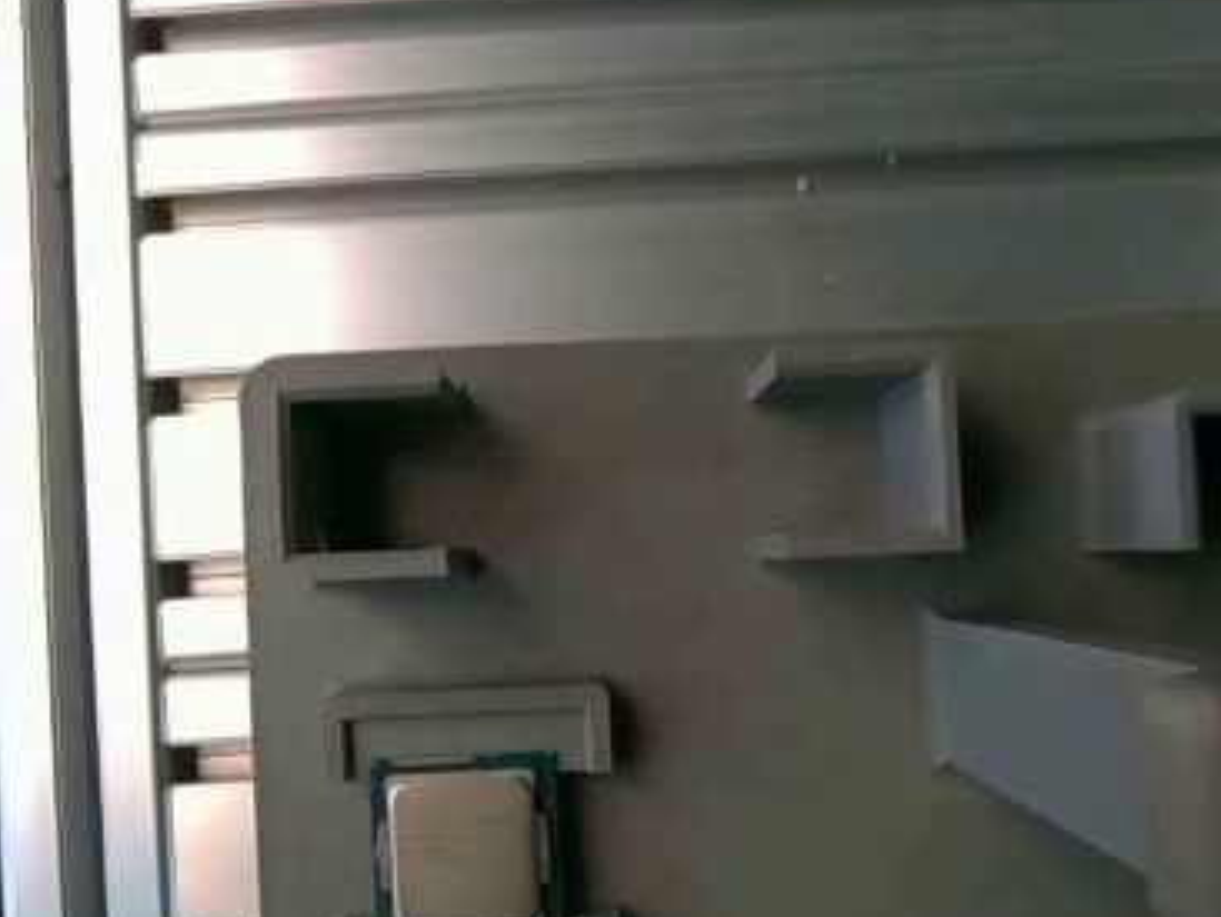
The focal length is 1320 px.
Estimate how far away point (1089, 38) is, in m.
0.29
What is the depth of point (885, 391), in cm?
26.5
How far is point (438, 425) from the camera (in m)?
0.28
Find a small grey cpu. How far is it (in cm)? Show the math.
Location: (468, 831)
Edges: (376, 851), (559, 842)
Size in the image = √((559 - 376)² + (851 - 842)²) = 183 px
Real size ≈ 3.7 cm
Depth = focal length · real size / size in the image = 1320 · 3.7 / 183 = 26.7 cm
